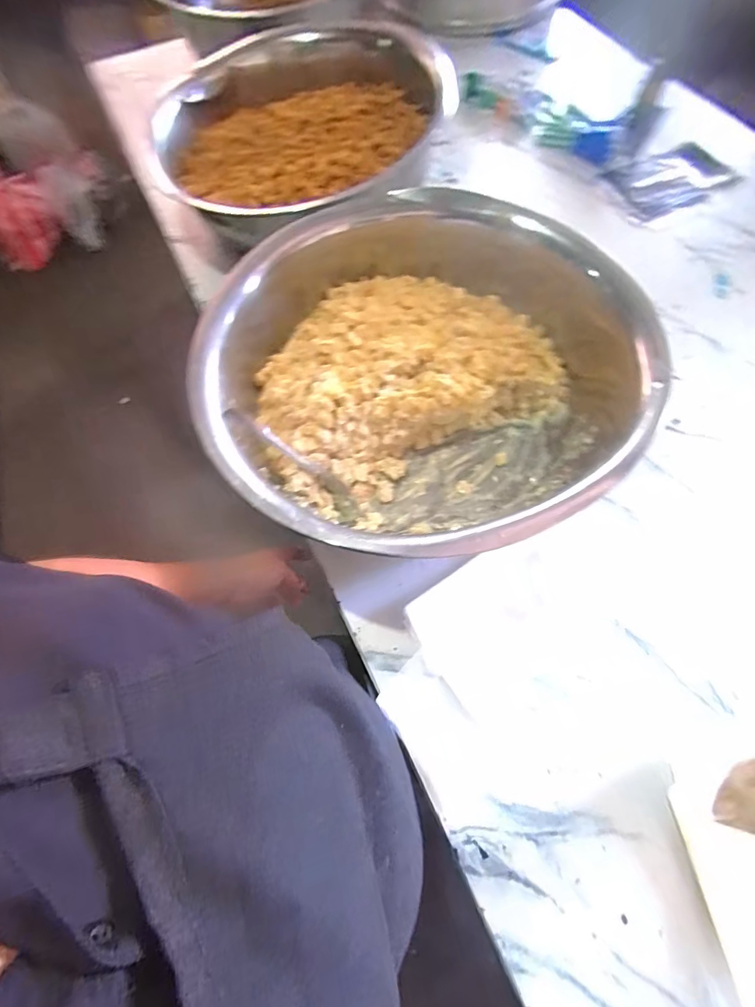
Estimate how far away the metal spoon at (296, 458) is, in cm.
57.7
